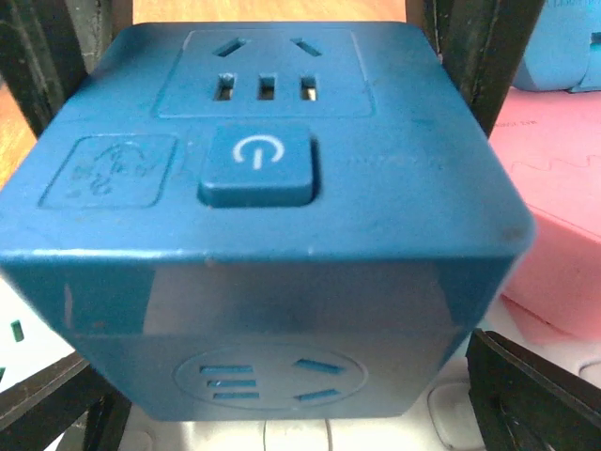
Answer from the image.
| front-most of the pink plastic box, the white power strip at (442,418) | The white power strip. |
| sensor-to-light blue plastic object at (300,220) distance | 3.7 centimeters. |
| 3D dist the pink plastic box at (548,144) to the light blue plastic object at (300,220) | 11.5 centimeters. |
